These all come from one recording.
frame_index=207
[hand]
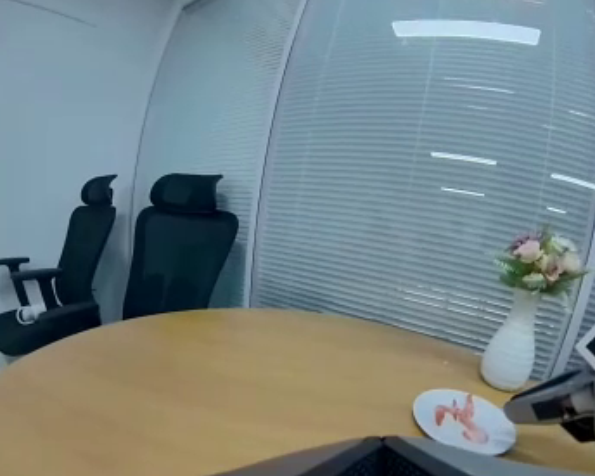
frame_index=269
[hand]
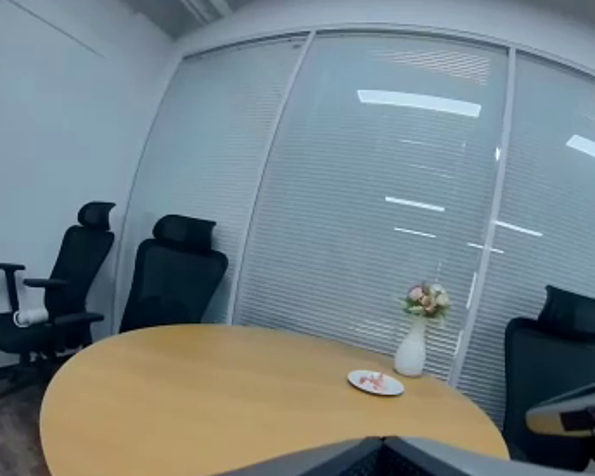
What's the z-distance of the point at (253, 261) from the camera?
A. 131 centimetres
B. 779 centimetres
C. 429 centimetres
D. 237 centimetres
A

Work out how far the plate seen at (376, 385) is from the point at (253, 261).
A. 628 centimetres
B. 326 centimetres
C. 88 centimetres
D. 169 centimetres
C

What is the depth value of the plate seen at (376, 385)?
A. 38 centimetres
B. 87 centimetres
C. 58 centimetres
C

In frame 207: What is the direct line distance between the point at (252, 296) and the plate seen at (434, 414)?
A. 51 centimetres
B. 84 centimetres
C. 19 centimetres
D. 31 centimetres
B

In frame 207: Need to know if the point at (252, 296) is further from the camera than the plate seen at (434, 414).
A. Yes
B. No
A

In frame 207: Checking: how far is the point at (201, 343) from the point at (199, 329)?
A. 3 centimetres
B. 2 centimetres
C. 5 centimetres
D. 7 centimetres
D

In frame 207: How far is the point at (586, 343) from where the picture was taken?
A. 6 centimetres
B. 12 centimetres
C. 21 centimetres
B

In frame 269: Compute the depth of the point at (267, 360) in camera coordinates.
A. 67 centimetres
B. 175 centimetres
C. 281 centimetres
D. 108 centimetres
A

